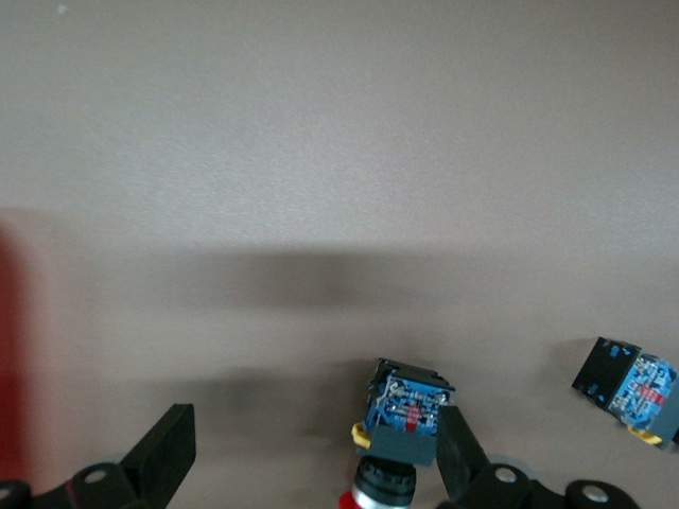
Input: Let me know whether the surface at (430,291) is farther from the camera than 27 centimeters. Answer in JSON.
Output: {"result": false}
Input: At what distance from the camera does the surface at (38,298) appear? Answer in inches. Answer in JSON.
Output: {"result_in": 7.6}
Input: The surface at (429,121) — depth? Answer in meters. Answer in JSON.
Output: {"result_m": 0.206}
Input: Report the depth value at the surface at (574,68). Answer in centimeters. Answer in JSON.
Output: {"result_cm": 21.1}
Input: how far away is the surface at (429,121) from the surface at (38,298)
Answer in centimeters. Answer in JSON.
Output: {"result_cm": 20.7}
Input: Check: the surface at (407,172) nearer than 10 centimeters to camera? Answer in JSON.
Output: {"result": false}
